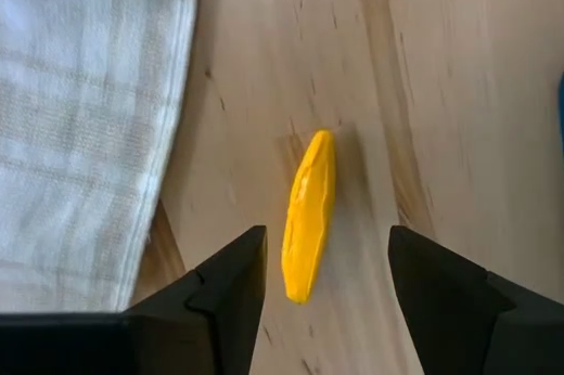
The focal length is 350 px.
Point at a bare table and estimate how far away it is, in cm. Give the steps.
Pixel: (387, 93)
Endpoints: (165, 179), (563, 179)
Apparent size = 563 − 165 = 398 px
Physical size ≈ 15.8 cm
Distance = focal length × physical size / apparent size = 350 × 15.8 / 398 = 13.9 cm
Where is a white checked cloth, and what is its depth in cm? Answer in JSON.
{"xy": [62, 126], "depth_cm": 12.4}
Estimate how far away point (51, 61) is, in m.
0.119
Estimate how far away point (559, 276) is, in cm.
15.2
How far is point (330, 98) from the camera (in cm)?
12.9
